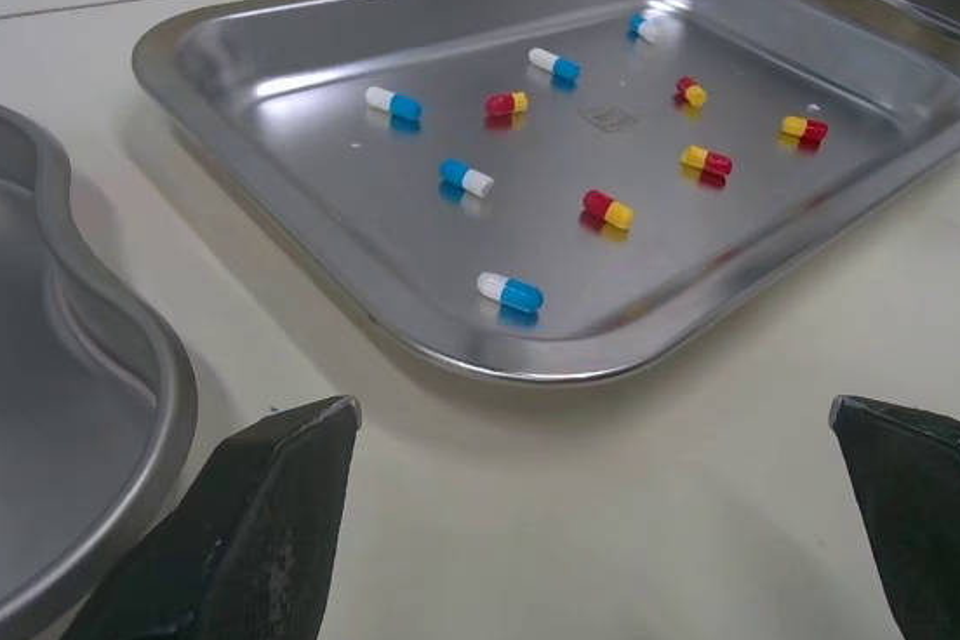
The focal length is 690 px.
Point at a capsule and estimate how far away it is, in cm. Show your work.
Location: (513, 293)
Endpoints: (476, 280), (541, 302)
Apparent size = sqrt((541 - 476)**2 + (302 - 280)**2) = 69 px
Actual size ~ 1.9 cm
Distance = focal length * actual size / apparent size = 690 * 1.9 / 69 = 19.0 cm
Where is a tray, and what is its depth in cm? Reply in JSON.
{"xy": [263, 79], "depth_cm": 25.2}
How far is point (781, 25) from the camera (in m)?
0.347
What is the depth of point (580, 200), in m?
0.234
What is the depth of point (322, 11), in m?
0.263
